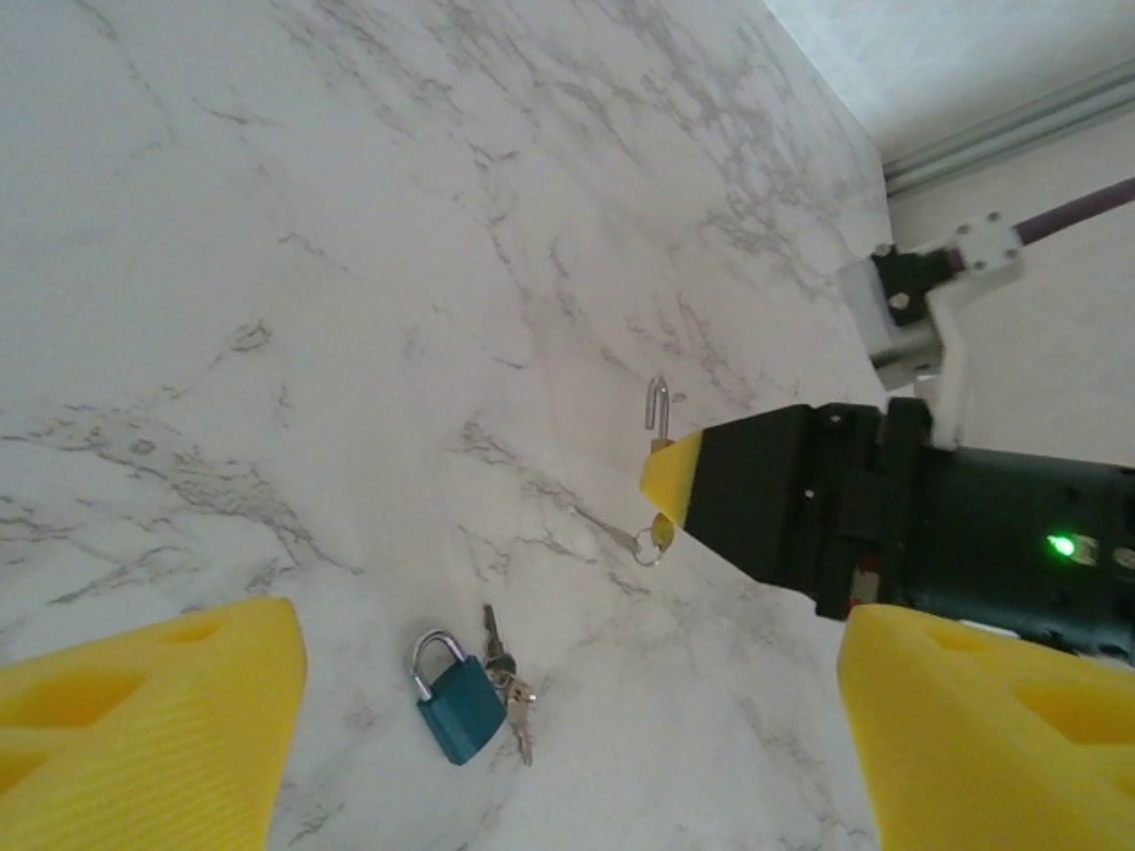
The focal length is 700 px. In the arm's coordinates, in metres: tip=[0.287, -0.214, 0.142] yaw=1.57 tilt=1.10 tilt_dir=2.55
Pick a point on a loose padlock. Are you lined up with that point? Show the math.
Loose padlock: at (458, 697)
Where the gripper would land if lowered vertically: (197, 636)
Offset right in the picture ≈ 0.079 m
Offset up in the picture ≈ -0.017 m
Picture right, in the arm's axes = (cos(yaw), sin(yaw)) = (cos(1.57), sin(1.57)) = (0.001, 1.000)
Picture up, in the arm's axes = (-sin(yaw), cos(yaw)) = (-1.000, 0.001)
Move = offset right × picture right + offset up × picture up = 0.079 × (0.001, 1.000) + (-0.017) × (-1.000, 0.001) = (0.017, 0.079) m
Target = tip + move = (0.287, -0.214) + (0.017, 0.079) = (0.304, -0.135) m
Length of the move = √(0.017² + 0.079²) = 0.081 m
Lined up (within 0.02 m)? 0.081 ≥ 0.02, so no
